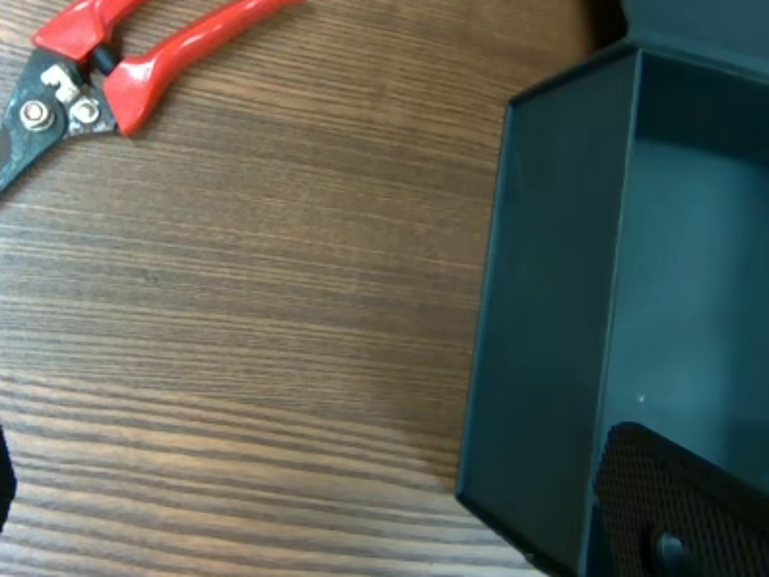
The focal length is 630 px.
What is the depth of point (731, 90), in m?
0.234
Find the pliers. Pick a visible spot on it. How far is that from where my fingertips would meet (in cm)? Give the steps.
Where the fingertips would meet: pixel (303, 452), depth ≈ 9.5 cm
Pliers: pixel (61, 109), depth ≈ 23.7 cm
Forward = object depth - fingertip depth = 23.7 - 9.5 = 14.2 cm
Right of the fingertips ≈ -9.3 cm
Down from the fingertips ≈ -7.9 cm
Total distance = √(forward² + right² + down²) = √(14.2² + (-9.3)² + (-7.9)²) = 18.7 cm
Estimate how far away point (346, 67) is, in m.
0.274
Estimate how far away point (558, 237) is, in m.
0.238
